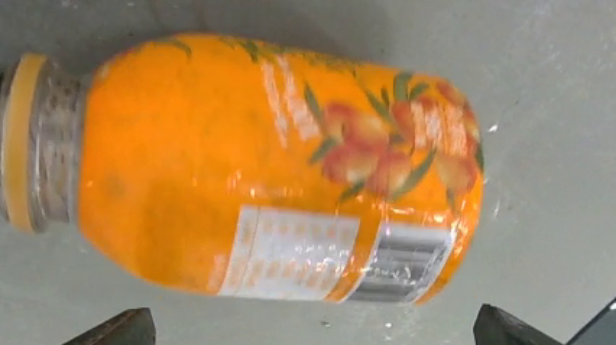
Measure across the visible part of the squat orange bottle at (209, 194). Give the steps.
Physical size ≈ 6.0 cm
Opposite edges: (196, 292), (231, 38)
Size in the image = √((231 − 196)² + (292 − 38)²) = 256 px
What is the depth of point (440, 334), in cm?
25.8
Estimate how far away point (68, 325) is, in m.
0.198
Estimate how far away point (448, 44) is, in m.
0.175
